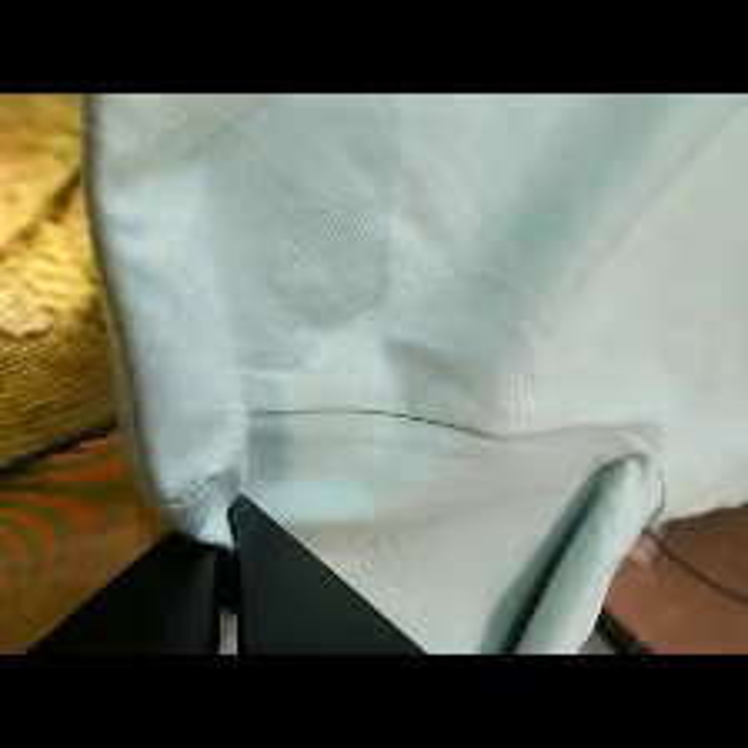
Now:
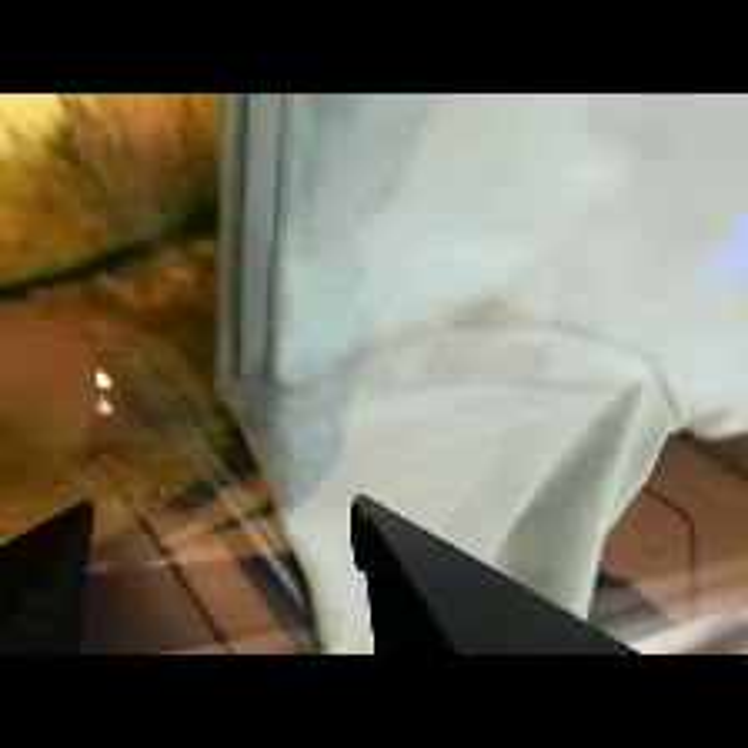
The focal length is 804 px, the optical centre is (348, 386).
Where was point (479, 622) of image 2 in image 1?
on the gripper
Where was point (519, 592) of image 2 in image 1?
on the gripper
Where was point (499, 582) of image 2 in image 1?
on the gripper
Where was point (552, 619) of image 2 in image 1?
on the gripper
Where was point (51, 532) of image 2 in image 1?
on the gripper
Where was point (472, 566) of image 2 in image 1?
on the gripper
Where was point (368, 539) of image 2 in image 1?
on the gripper
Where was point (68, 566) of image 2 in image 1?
on the gripper
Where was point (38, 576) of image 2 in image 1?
on the gripper
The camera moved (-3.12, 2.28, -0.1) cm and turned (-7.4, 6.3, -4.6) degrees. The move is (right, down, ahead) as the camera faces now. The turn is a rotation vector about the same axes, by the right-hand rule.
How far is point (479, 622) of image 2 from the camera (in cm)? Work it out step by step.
Match in image 1: it moves with the camera, so can't triangulate
Depth by eye ~ 10.9 cm
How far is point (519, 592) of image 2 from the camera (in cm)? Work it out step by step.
Match in image 1: it moves with the camera, so can't triangulate
Depth by eye ~ 11.9 cm
